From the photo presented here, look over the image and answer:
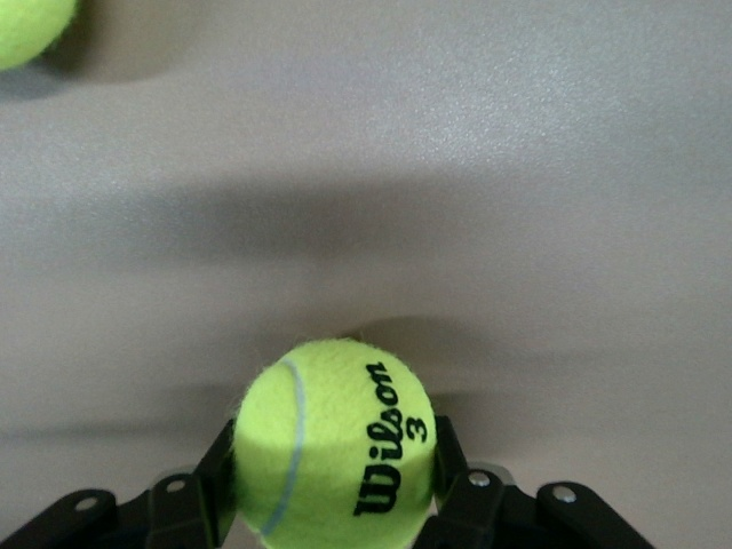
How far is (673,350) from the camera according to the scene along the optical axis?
0.158 meters

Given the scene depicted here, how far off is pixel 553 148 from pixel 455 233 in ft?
0.138

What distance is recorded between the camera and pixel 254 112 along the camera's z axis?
0.150 metres

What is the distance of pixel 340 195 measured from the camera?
15.4 cm

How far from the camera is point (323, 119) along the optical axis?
0.488 feet

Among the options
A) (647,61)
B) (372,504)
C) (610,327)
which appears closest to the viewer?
(372,504)

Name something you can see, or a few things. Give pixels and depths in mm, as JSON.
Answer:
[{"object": "ball", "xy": [332, 446], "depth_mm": 113}]

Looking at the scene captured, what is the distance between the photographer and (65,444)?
18.9 centimetres

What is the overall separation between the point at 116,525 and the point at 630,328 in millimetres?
168

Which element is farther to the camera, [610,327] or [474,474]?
[610,327]

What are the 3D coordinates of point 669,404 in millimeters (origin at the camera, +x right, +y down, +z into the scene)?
(112, 48, 163)

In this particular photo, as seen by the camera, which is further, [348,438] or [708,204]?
[708,204]

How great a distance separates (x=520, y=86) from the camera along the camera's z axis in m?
0.141

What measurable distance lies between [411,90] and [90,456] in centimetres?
19.9

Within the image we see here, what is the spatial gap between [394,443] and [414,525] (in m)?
0.025

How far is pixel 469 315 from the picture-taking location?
161 millimetres

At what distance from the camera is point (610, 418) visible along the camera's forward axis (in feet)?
0.547

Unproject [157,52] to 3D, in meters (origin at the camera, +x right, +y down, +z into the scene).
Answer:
(-0.071, -0.076, 0.148)
